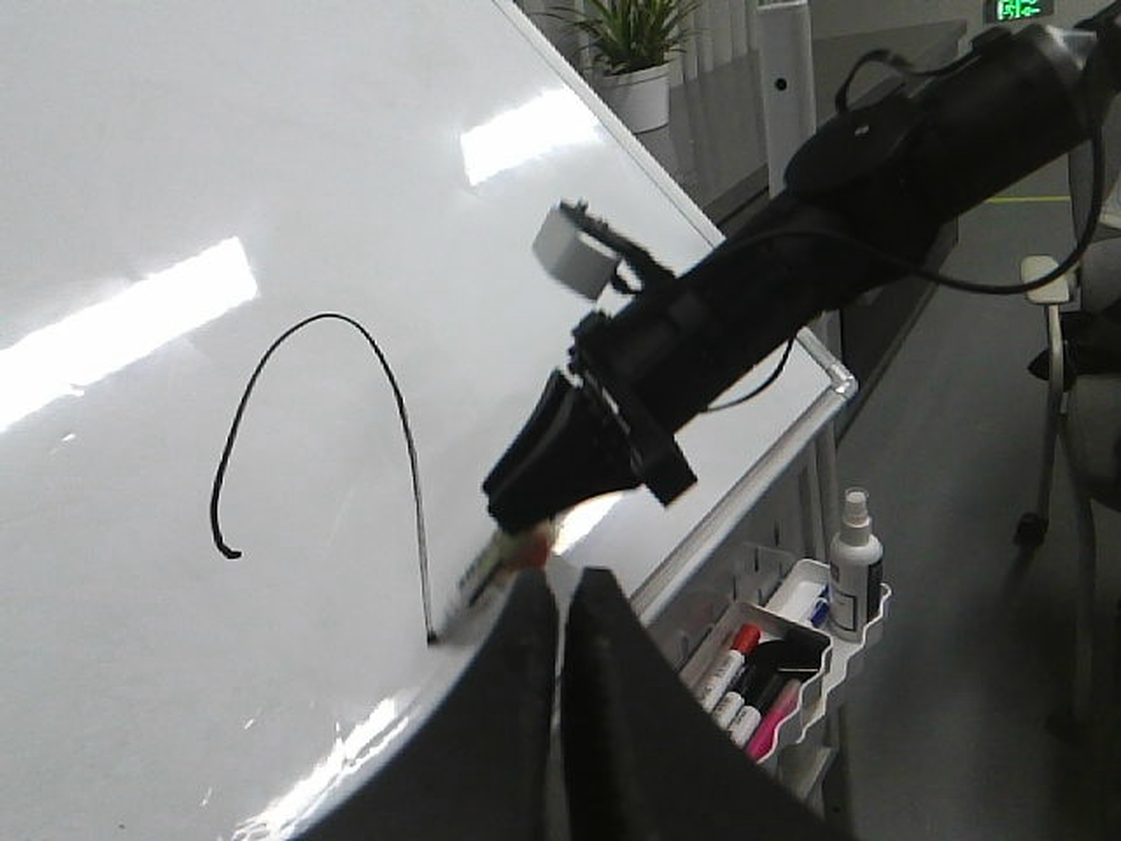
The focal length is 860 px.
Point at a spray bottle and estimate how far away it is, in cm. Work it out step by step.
Location: (853, 551)
Edges: (831, 565), (881, 565)
Size in the image = 881 − 831 = 50 px
Physical size ≈ 3.9 cm
Depth = focal length × physical size / size in the image = 860 × 3.9 / 50 = 67.1 cm
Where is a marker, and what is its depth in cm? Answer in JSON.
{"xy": [726, 673], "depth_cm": 64.8}
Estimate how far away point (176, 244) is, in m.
0.479
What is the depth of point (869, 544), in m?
0.698
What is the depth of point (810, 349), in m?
0.716
